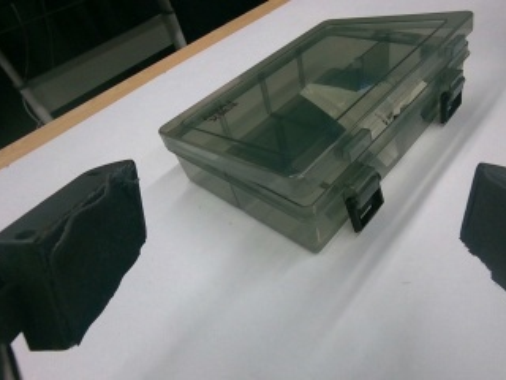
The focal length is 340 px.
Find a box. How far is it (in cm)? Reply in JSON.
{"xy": [386, 76], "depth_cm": 20.1}
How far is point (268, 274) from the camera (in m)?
0.191
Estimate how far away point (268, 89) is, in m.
0.294
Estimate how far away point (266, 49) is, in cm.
42.2
